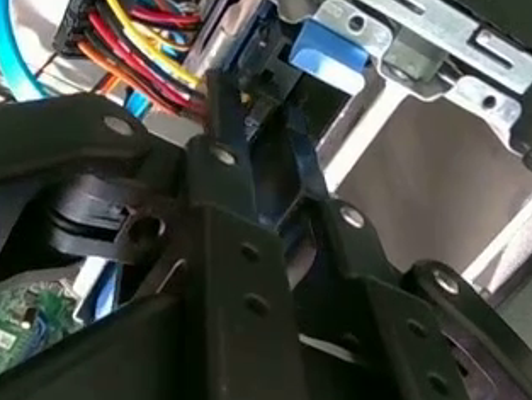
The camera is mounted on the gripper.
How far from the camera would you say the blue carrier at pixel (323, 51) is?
141 mm
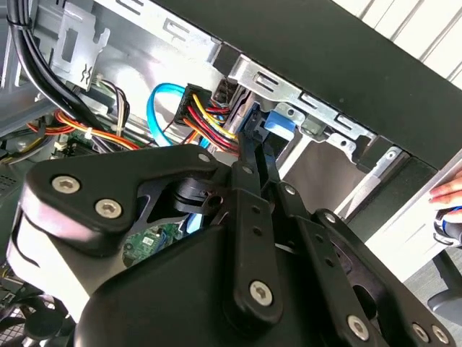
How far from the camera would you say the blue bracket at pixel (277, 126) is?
153 mm
